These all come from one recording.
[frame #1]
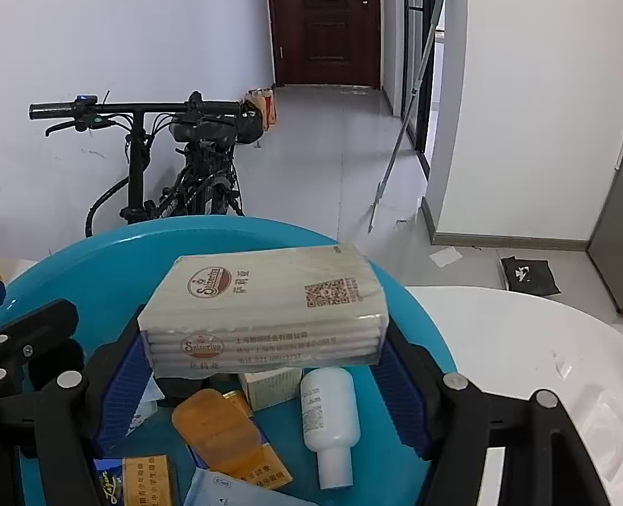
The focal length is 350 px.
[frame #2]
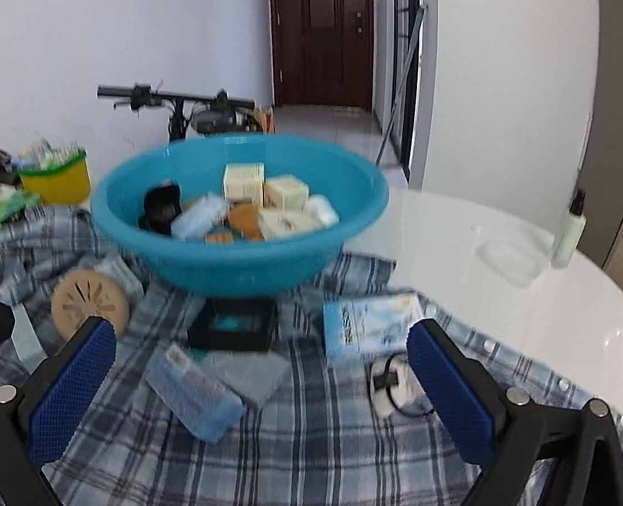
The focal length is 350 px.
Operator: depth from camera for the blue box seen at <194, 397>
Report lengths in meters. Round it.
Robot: approximately 0.2 m
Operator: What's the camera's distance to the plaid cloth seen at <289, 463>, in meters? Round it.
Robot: approximately 0.2 m
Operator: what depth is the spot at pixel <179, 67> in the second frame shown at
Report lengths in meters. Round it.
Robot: approximately 1.5 m
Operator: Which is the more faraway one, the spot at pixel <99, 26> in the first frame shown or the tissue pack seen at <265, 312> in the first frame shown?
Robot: the spot at pixel <99, 26> in the first frame shown
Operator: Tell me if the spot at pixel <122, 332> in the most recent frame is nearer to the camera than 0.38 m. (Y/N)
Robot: Y
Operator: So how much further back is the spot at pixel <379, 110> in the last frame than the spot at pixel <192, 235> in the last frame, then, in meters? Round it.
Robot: approximately 3.1 m
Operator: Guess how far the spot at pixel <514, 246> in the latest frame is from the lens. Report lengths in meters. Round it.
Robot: approximately 0.5 m
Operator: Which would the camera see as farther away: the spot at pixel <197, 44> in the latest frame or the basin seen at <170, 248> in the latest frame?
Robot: the spot at pixel <197, 44> in the latest frame
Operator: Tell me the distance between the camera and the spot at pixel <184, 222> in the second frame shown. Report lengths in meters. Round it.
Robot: approximately 0.4 m
